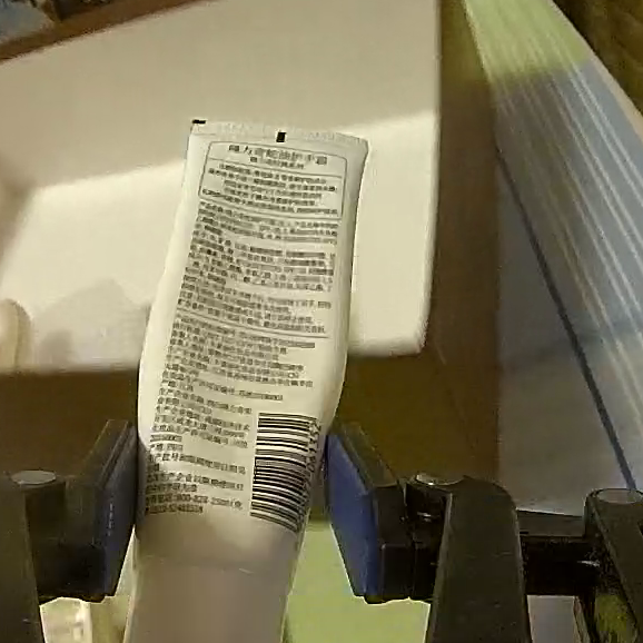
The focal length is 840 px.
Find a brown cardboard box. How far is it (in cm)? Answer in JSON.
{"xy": [21, 174], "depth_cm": 57.1}
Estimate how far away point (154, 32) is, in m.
0.458
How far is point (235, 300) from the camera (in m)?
0.159
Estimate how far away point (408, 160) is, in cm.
44.7
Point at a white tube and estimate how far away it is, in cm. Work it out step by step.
Position in the image: (244, 355)
Edges: (139, 391), (334, 411)
Size in the image = sqrt((334 - 139)^2 + (411 - 391)^2) = 196 px
Physical size: about 3.5 cm
Distance = focal length * physical size / size in the image = 840 * 3.5 / 196 = 15.0 cm
